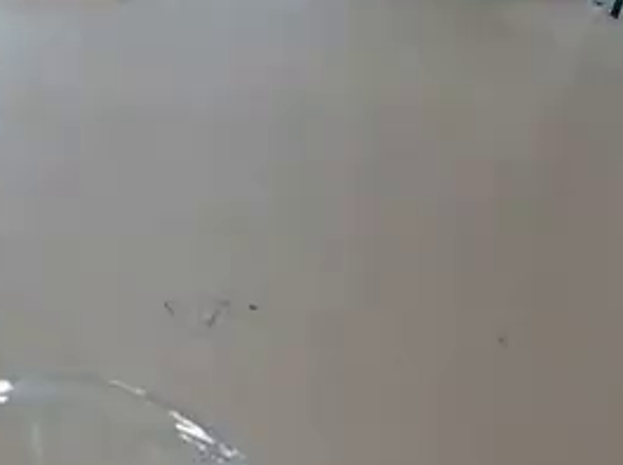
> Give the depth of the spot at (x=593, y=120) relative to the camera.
roughly 51.2 centimetres
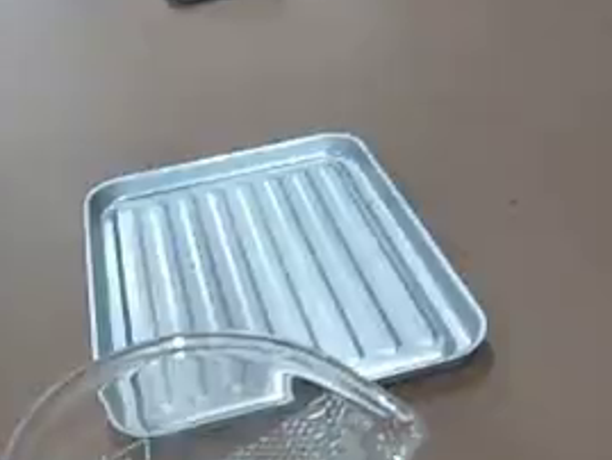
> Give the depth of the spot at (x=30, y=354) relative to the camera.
roughly 48.4 centimetres
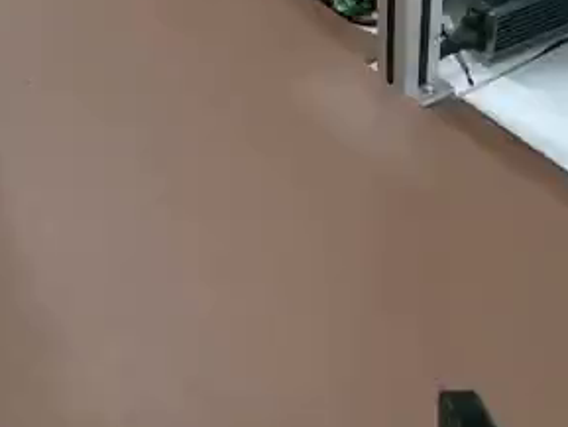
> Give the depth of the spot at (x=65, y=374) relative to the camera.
roughly 49.1 centimetres
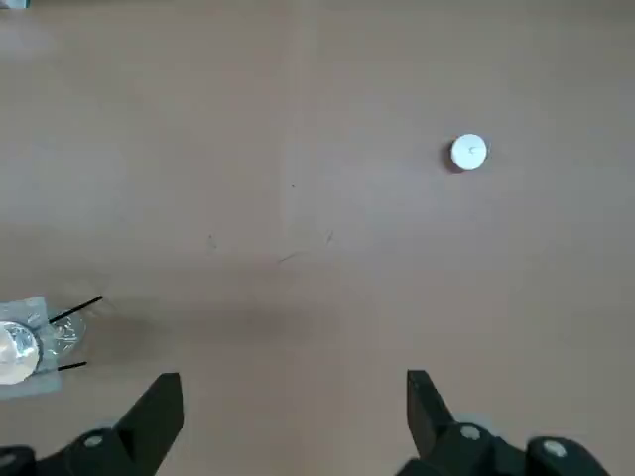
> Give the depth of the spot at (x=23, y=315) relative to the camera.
roughly 54.4 centimetres
